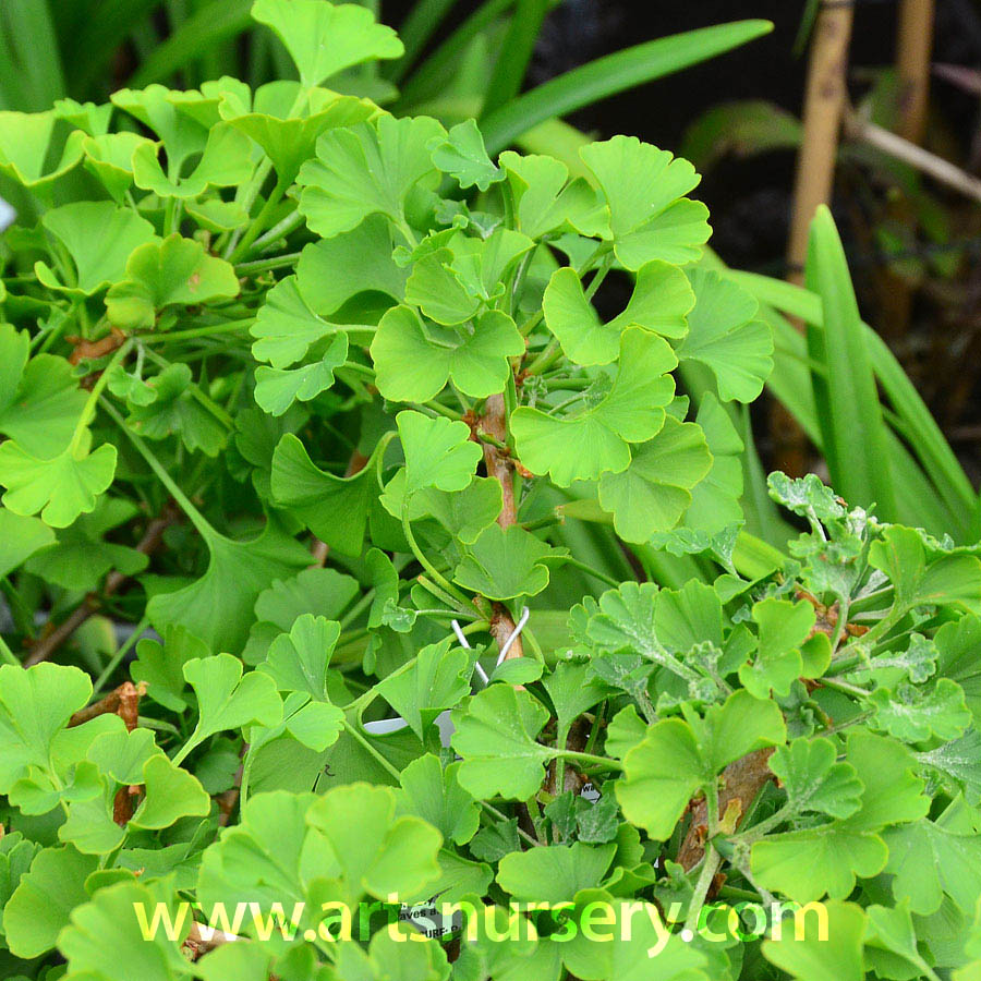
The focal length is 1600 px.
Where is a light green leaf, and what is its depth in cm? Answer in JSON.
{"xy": [691, 759], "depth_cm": 47.0}
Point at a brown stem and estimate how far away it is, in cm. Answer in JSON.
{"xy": [508, 508], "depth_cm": 60.4}
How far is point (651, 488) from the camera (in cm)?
57.1
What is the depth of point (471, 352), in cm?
56.2
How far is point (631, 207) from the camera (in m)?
0.589
